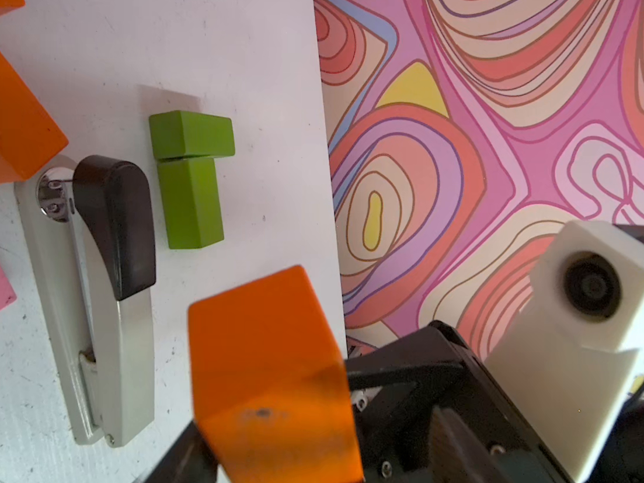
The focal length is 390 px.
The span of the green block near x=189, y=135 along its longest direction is 6.3 centimeters.
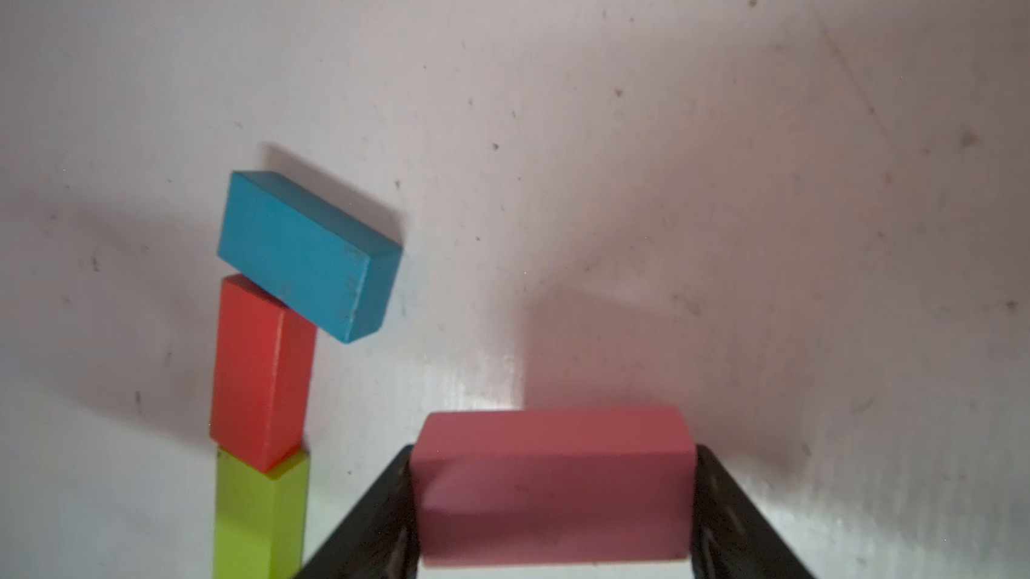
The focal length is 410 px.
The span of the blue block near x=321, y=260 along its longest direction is 6.0 centimeters.
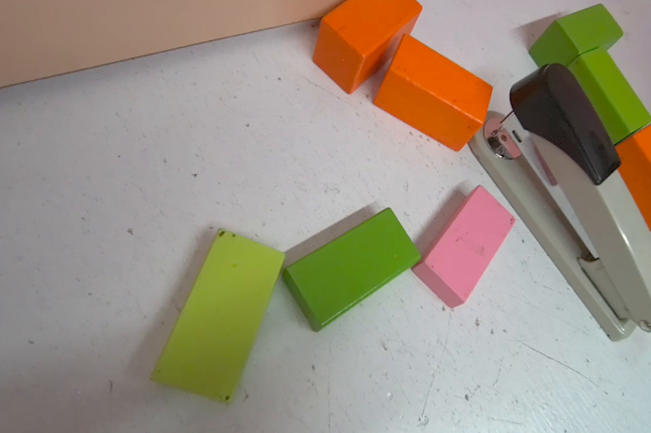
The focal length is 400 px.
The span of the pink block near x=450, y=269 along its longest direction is 6.0 centimeters.
